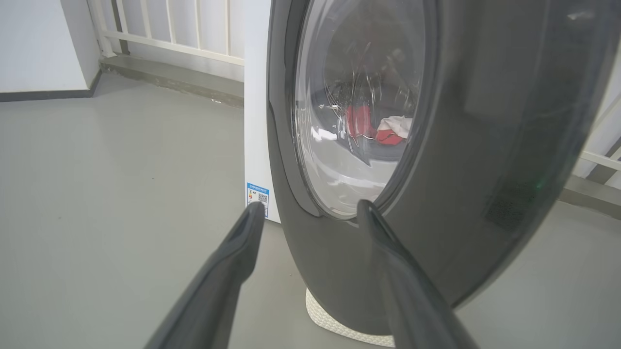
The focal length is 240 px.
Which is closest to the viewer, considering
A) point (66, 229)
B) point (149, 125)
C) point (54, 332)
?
point (54, 332)

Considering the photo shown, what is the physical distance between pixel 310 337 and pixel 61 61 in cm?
150.6

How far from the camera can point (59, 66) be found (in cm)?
100.6

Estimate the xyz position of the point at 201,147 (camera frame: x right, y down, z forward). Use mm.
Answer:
(-443, -92, 957)

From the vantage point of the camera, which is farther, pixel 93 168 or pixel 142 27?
pixel 142 27

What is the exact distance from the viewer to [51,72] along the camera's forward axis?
101.1cm

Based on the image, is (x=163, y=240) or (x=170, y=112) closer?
(x=163, y=240)

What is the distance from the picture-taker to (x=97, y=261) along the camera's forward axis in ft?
1.770

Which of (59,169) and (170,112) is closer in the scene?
(59,169)

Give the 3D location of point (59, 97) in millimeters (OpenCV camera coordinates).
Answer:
(-1228, -361, 1087)

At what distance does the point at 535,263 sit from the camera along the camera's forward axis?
740 millimetres

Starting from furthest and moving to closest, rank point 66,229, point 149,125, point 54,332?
point 149,125, point 66,229, point 54,332

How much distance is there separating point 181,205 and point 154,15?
38.81 inches

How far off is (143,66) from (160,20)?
0.287 metres

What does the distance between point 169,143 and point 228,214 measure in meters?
0.467

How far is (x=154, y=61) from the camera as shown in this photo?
127.2 cm

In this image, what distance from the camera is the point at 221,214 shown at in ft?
2.360

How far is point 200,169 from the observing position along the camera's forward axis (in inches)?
34.05

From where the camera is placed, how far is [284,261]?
0.623 m

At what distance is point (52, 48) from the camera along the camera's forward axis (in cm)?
96.0

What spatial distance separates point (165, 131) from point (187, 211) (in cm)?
49.3

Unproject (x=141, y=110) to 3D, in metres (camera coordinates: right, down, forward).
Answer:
(-0.808, -0.287, 1.108)

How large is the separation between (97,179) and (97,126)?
15.06 inches
